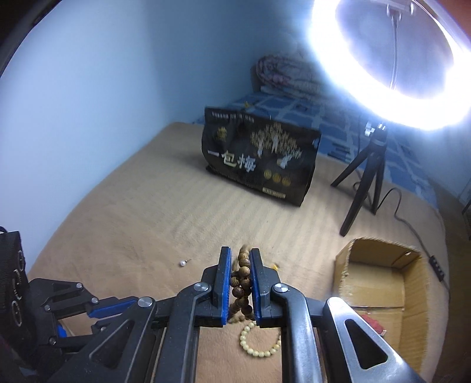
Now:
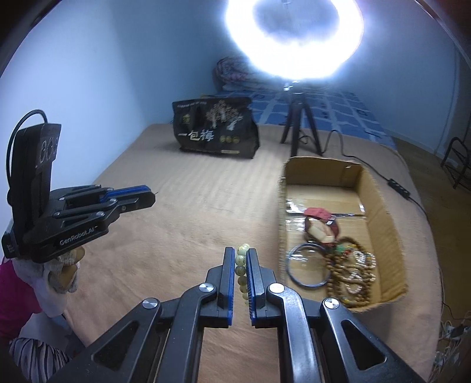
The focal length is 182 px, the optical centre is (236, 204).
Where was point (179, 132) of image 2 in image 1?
[209, 148]
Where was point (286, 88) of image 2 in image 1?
[367, 132]
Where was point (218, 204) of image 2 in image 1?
hidden
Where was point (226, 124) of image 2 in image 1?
[277, 156]
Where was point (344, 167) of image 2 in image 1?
[403, 253]
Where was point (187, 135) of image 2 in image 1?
[220, 155]
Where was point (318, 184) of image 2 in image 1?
[370, 263]
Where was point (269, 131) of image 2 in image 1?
[318, 166]
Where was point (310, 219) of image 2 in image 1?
hidden
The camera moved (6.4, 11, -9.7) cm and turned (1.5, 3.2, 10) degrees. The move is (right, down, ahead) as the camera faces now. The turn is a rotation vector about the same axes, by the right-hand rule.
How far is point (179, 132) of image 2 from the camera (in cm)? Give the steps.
In image 1: (209, 148)
Lens distortion: too large to triangulate
Depth ≈ 46.9 cm
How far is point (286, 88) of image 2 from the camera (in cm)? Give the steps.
In image 1: (367, 132)
Lens distortion: too large to triangulate
Depth ≈ 32.6 cm
